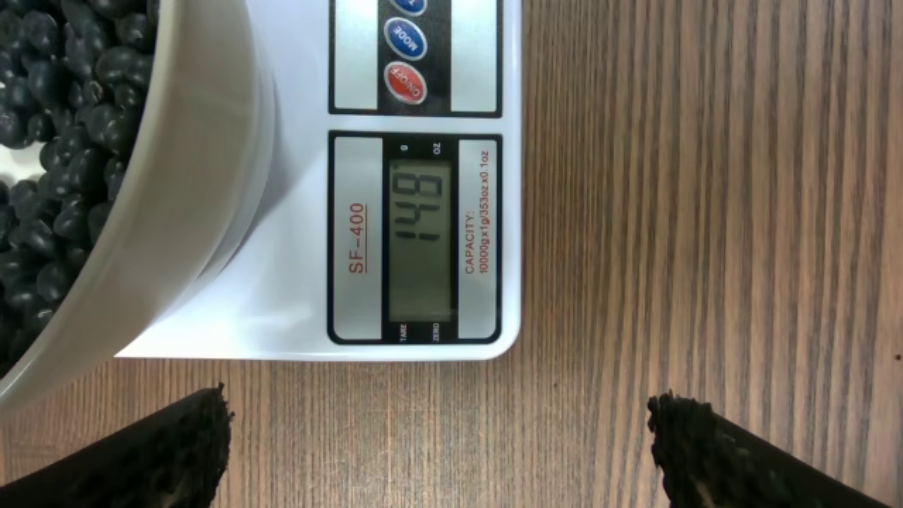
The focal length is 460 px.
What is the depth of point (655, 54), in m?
0.164
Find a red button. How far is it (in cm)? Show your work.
Location: (405, 83)
Edge pixels: (388, 65), (423, 100)
Size in pixels = √((423 − 388)² + (100 − 65)²) = 49 px
Physical size ≈ 1.6 cm
Depth = focal length × physical size ÷ size in pixels = 460 × 1.6 ÷ 49 = 15.0 cm
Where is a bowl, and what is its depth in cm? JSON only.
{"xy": [138, 251], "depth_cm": 8.2}
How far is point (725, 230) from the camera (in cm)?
16.4
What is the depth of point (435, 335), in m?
0.148
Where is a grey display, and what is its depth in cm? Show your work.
Location: (418, 177)
Edge pixels: (419, 161), (419, 321)
Size in pixels = 321 − 161 = 160 px
Physical size ≈ 5.1 cm
Depth = focal length × physical size ÷ size in pixels = 460 × 5.1 ÷ 160 = 14.7 cm
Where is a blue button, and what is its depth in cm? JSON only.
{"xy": [405, 40], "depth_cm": 14.8}
